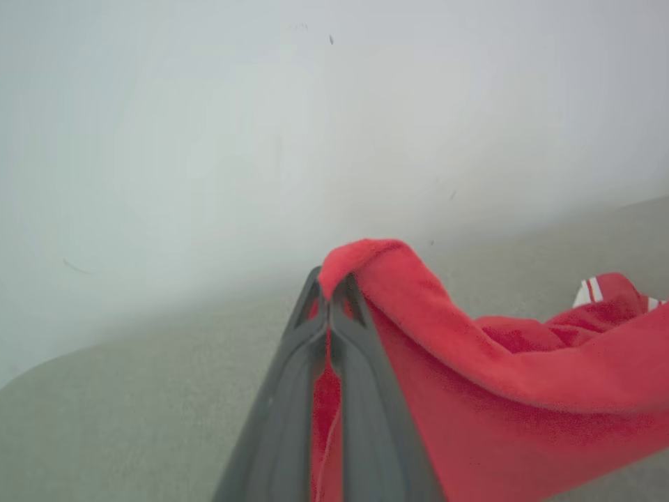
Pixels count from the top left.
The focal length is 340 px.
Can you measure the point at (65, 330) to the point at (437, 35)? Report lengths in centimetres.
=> Approx. 64.3 cm.
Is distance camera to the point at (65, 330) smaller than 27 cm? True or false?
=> False.
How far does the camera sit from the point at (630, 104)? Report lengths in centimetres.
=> Approx. 50.2 cm.
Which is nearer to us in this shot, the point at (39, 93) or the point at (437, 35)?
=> The point at (39, 93).
